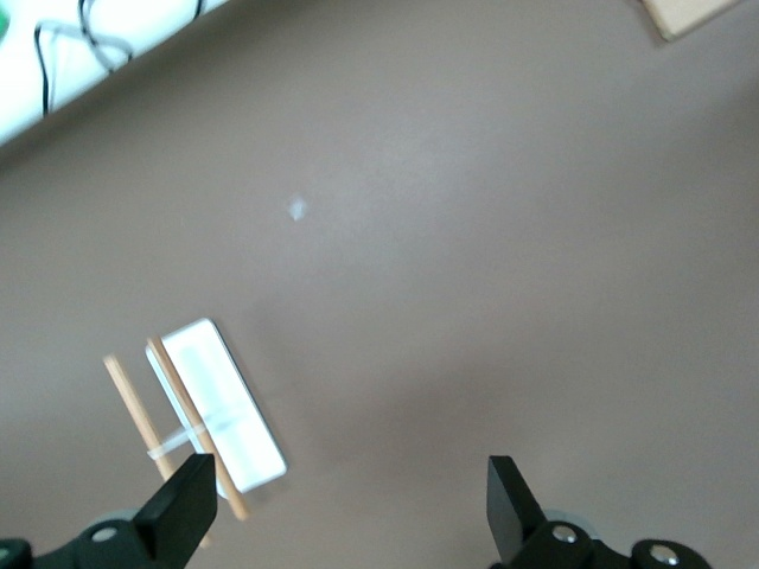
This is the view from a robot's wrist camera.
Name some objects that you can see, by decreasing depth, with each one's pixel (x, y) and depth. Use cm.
1. white rectangular phone: [197, 351], 63.7 cm
2. wooden stick: [236, 500], 54.7 cm

